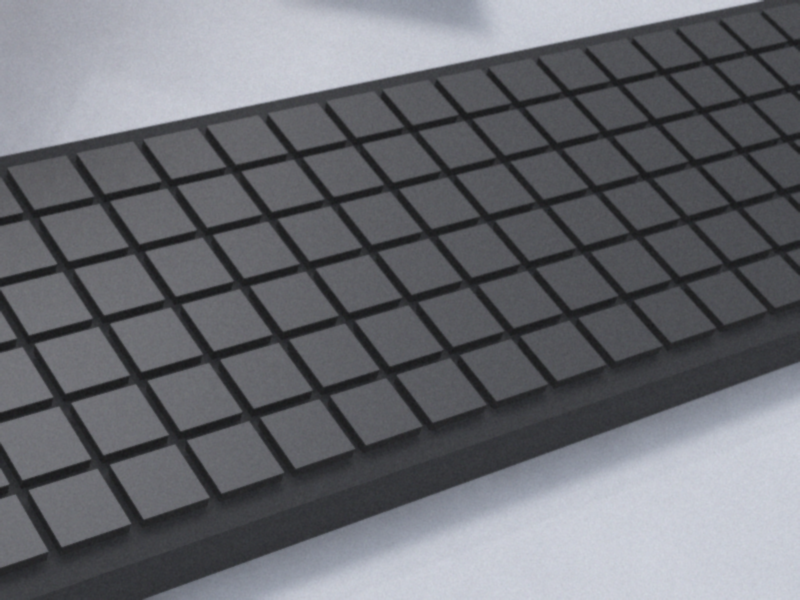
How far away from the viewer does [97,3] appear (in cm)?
53.4

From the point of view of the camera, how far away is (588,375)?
0.450m

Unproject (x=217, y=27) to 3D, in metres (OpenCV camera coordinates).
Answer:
(-0.055, -0.082, 0.540)

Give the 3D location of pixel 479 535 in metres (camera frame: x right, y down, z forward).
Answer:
(0.019, 0.055, 0.424)

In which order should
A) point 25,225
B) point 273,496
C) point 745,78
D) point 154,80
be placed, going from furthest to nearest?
point 745,78 → point 154,80 → point 25,225 → point 273,496

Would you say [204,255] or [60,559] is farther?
[204,255]

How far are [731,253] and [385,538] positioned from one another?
14.0cm

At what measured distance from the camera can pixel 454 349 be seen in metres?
0.443

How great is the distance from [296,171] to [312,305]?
50 millimetres

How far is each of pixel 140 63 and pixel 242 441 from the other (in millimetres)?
157

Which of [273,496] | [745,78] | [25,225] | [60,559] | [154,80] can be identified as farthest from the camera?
[745,78]

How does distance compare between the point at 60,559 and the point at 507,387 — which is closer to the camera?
the point at 60,559

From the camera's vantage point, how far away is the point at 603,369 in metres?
0.452

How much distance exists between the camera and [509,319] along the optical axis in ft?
1.490

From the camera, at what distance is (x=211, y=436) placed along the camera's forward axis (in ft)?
1.321

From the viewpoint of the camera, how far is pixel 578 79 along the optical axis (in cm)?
53.7

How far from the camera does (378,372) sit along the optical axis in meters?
0.431

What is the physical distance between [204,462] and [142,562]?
0.029m

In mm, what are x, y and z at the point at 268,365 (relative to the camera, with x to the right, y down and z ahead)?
(-31, 15, 422)

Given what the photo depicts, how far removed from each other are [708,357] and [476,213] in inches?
2.83

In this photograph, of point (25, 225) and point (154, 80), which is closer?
point (25, 225)

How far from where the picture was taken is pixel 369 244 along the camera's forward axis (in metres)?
0.463

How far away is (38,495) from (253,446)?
50mm
